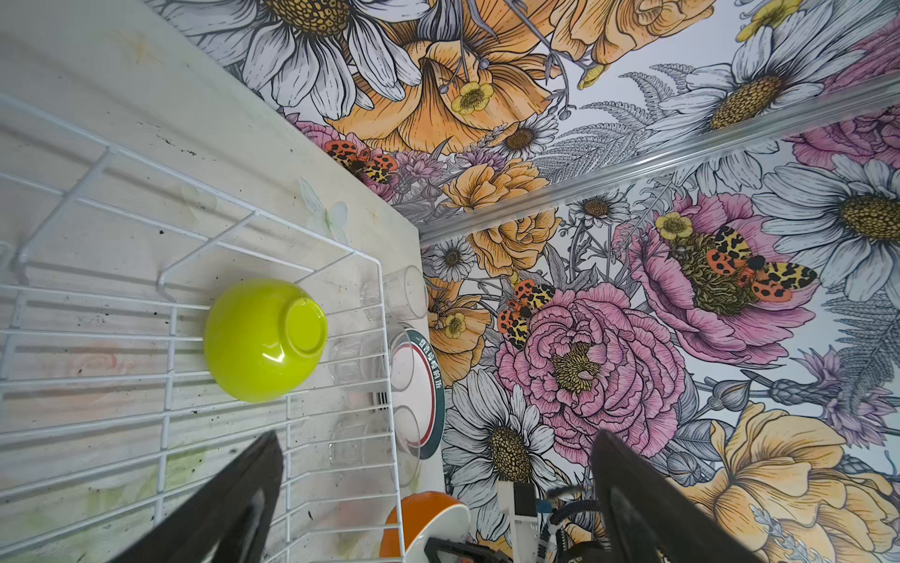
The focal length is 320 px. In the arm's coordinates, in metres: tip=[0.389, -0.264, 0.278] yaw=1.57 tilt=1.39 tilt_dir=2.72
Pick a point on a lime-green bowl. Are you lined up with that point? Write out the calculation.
Lime-green bowl: pixel (267, 325)
Spot straight below the gripper: (14, 494)
Offset right in the picture ≈ 0.062 m
Offset up in the picture ≈ 0.113 m
Picture right, in the arm's axes = (cos(yaw), sin(yaw)) = (cos(1.57), sin(1.57)) = (0.001, 1.000)
Picture up, in the arm's axes = (-sin(yaw), cos(yaw)) = (-1.000, 0.001)
Move = offset right × picture right + offset up × picture up = 0.062 × (0.001, 1.000) + 0.113 × (-1.000, 0.001) = (-0.113, 0.062) m
Target = tip + move = (0.389, -0.264) + (-0.113, 0.062) = (0.276, -0.202) m
Distance to move = √((-0.113)² + 0.062²) = 0.129 m
Lined up (within 0.02 m)? 0.129 ≥ 0.02, so no
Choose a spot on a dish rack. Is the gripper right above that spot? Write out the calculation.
Dish rack: pixel (123, 251)
Spot straight below the gripper: (14, 494)
Offset right in the picture ≈ -0.026 m, ignoring height (the point only appears right of the landing spot because of the viewpoint)
Offset up in the picture ≈ 0.148 m
Picture right, in the arm's axes = (cos(yaw), sin(yaw)) = (cos(1.57), sin(1.57)) = (0.001, 1.000)
Picture up, in the arm's axes = (-sin(yaw), cos(yaw)) = (-1.000, 0.001)
Move = offset right × picture right + offset up × picture up = -0.026 × (0.001, 1.000) + 0.148 × (-1.000, 0.001) = (-0.148, -0.026) m
Target = tip + move = (0.389, -0.264) + (-0.148, -0.026) = (0.241, -0.290) m
Distance to move = √((-0.148)² + (-0.026)²) = 0.150 m
Lined up (within 0.02 m)? 0.150 ≥ 0.02, so no
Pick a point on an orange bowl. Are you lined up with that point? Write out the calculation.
Orange bowl: pixel (436, 514)
Spot straight below the gripper: (14, 494)
Offset right in the picture ≈ 0.291 m
Offset up in the picture ≈ -0.005 m
Picture right, in the arm's axes = (cos(yaw), sin(yaw)) = (cos(1.57), sin(1.57)) = (0.001, 1.000)
Picture up, in the arm's axes = (-sin(yaw), cos(yaw)) = (-1.000, 0.001)
Move = offset right × picture right + offset up × picture up = 0.291 × (0.001, 1.000) + (-0.005) × (-1.000, 0.001) = (0.005, 0.291) m
Target = tip + move = (0.389, -0.264) + (0.005, 0.291) = (0.394, 0.027) m
Distance to move = √(0.005² + 0.291²) = 0.291 m
Lined up (within 0.02 m)? 0.291 ≥ 0.02, so no
